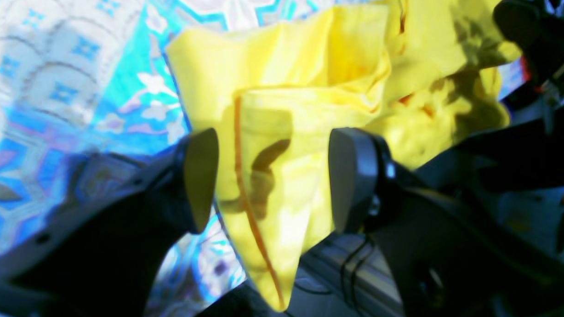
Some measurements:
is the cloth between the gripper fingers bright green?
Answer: No, the cloth between the fingers is yellow.
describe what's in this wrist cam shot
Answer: Two dark gripper fingers are over a crumpled yellow cloth on a blue and white patterned surface, with more yellow fabric and dark robot parts and cables to the right.
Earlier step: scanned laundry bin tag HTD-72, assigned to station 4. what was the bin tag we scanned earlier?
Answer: The bin tag was HTD-72.
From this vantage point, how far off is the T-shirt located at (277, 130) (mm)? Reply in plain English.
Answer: Estimated at 192 millimetres.
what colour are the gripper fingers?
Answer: The gripper fingers are black.
